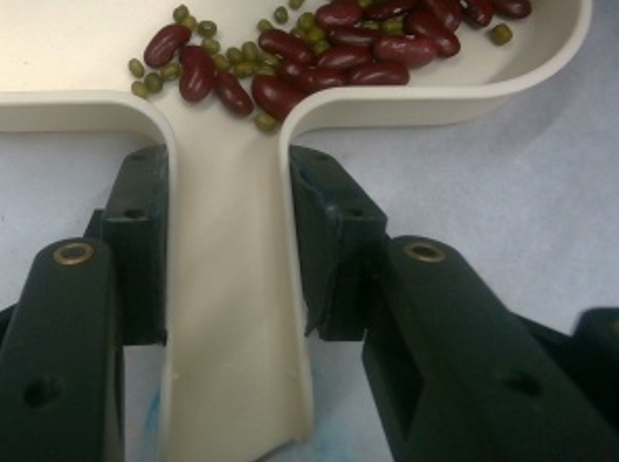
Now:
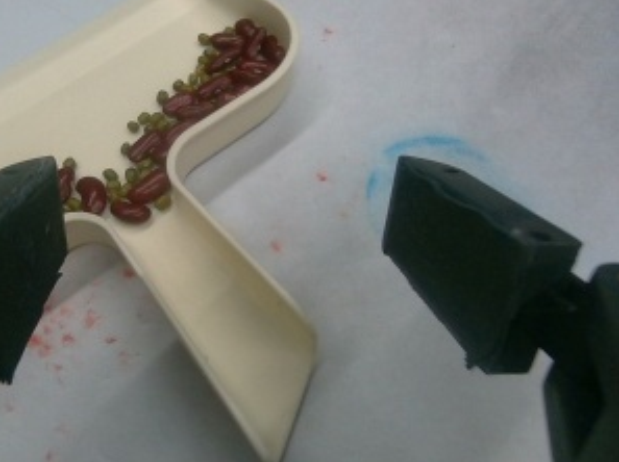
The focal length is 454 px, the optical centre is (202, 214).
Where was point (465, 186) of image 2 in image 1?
on the gripper
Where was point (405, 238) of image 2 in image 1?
on the gripper
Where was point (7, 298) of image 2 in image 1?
on the gripper
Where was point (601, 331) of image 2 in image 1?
on the gripper
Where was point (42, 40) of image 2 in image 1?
out of view
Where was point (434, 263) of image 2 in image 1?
on the gripper
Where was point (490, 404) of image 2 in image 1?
out of view
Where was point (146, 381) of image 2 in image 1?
out of view
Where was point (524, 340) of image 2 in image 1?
on the gripper
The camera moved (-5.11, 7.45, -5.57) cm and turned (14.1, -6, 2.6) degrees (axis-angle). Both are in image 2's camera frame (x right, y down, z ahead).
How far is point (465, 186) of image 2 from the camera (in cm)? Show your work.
Match in image 1: it moves with the camera, so can't triangulate
Depth by eye ~ 8.5 cm
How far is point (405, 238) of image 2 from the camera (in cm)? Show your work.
Match in image 1: it moves with the camera, so can't triangulate
Depth by eye ~ 9.6 cm
